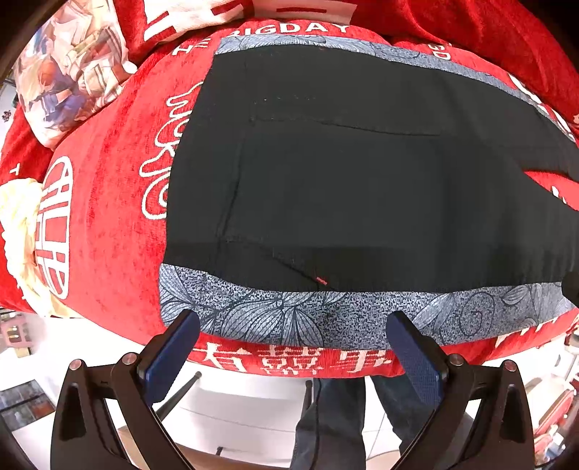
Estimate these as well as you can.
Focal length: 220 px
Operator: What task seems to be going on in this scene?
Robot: Laying out or folding clothing
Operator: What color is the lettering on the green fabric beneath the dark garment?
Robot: The fabric beneath the garment is red, not green, and its lettering is white.
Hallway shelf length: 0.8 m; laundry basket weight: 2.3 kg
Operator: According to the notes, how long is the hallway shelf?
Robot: 0.8 m
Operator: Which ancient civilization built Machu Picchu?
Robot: The Inca
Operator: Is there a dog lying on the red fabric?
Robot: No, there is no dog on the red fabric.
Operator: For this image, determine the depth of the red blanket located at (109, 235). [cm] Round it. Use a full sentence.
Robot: The distance from the camera to the red blanket located at (109, 235) is 19cm.
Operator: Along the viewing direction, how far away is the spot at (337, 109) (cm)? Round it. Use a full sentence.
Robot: Seen from the camera, the spot at (337, 109) lies at a depth of 17cm.
